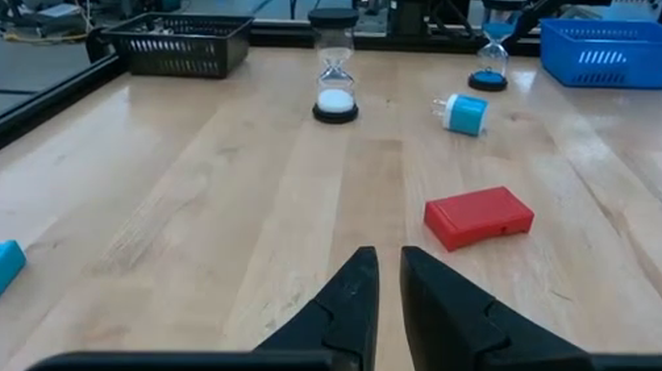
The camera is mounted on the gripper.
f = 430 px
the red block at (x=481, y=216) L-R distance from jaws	7 centimeters right
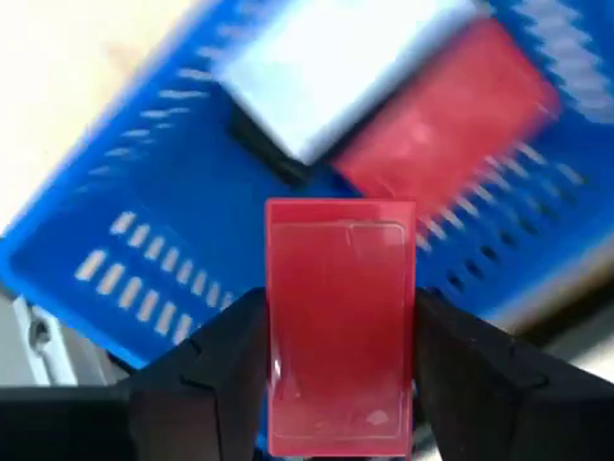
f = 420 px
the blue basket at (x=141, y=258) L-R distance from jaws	7 centimeters left
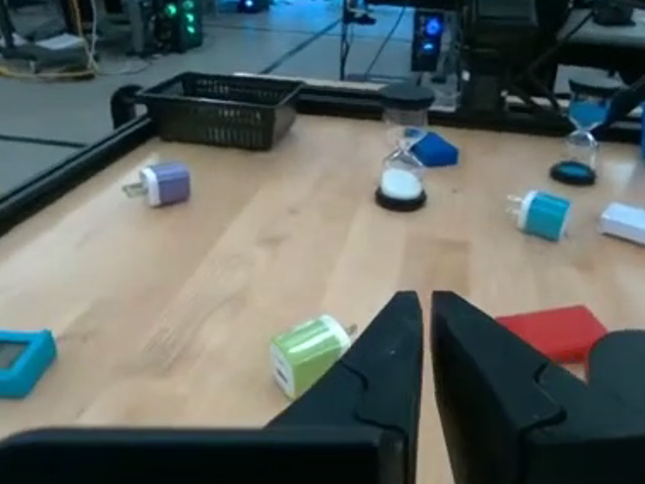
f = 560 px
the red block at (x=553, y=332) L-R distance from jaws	9 centimeters right
